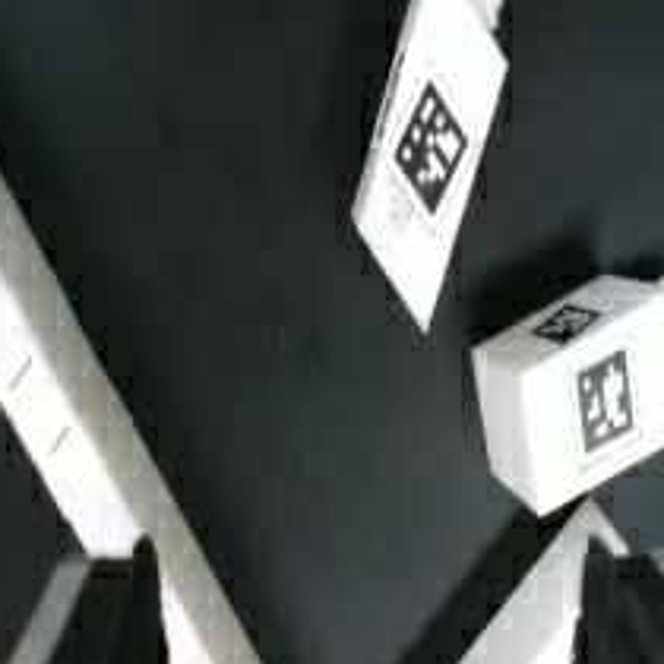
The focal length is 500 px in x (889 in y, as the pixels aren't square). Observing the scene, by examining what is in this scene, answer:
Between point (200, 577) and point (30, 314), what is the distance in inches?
3.56

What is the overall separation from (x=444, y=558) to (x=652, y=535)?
10.2 centimetres

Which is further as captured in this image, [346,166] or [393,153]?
[346,166]

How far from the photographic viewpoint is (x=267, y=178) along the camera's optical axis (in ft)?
0.700

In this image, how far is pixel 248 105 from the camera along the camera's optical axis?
0.209m

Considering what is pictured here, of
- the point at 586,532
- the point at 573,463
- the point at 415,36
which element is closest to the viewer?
the point at 415,36

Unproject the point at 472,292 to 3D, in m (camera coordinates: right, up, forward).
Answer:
(0.063, 0.010, 0.223)

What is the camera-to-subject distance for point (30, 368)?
18.5 centimetres

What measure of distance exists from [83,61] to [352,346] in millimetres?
130

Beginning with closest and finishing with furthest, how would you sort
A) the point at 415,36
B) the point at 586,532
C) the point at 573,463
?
1. the point at 415,36
2. the point at 573,463
3. the point at 586,532

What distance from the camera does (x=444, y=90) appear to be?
0.583ft

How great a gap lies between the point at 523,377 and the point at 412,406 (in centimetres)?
5.2

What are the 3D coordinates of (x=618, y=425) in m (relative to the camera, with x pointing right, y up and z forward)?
(0.114, -0.021, 0.198)

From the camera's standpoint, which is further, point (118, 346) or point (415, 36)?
point (118, 346)

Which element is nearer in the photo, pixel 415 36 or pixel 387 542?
pixel 415 36

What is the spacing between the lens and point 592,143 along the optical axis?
21.7 centimetres

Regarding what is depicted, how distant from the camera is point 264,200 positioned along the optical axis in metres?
0.215

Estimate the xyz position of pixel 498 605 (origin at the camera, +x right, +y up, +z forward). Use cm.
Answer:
(8.0, -7.5, 24.3)

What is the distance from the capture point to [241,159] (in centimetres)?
21.2

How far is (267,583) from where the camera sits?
0.774ft

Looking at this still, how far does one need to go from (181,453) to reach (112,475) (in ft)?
0.120

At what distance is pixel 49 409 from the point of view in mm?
188

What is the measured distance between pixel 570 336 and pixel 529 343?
16 mm
